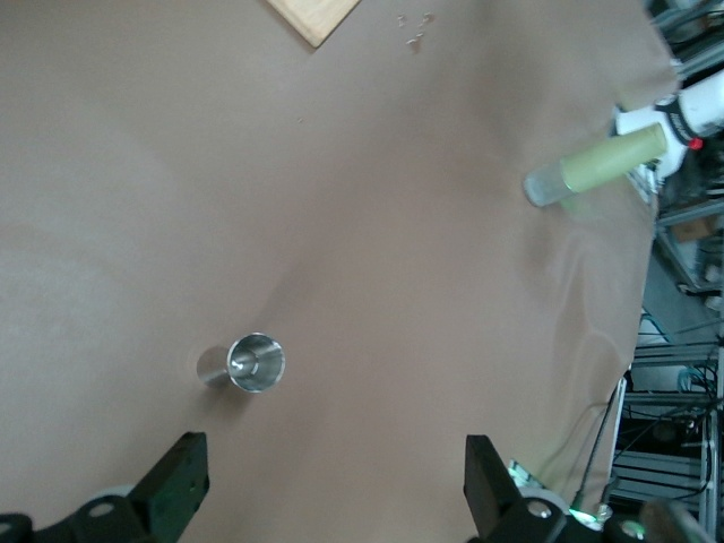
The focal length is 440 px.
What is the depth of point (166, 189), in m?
0.456
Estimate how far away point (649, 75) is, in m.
1.359
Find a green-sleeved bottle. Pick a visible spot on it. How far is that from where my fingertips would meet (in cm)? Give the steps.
Where the fingertips would meet: at (338, 441), depth ≈ 16.4 cm
Green-sleeved bottle: at (594, 166), depth ≈ 73.1 cm
Ahead = object depth − fingertip depth = 73.1 − 16.4 = 56.7 cm
Right of the fingertips ≈ 39.5 cm
Down from the fingertips ≈ -24.6 cm
Distance = √(ahead² + right² + down²) = √(56.7² + 39.5² + (-24.6)²) = 73.4 cm
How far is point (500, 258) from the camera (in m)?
0.748
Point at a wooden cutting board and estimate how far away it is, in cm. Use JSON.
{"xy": [315, 17], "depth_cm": 59.5}
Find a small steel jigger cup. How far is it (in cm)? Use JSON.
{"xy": [251, 362], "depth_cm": 37.9}
